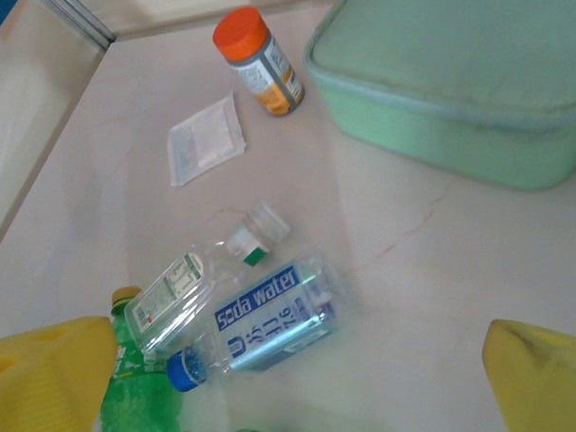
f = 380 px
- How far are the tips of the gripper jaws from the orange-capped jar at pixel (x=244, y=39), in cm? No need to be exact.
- 31 cm.
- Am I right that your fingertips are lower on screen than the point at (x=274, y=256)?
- Yes.
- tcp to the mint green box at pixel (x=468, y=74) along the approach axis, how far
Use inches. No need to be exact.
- 7 in.
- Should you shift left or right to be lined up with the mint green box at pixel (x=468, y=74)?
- Right.
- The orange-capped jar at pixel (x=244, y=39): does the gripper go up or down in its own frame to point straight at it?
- Up.
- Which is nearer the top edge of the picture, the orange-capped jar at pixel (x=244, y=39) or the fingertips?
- The orange-capped jar at pixel (x=244, y=39).
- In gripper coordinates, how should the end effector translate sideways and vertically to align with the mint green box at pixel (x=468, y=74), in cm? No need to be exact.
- Right: 11 cm / up: 4 cm.
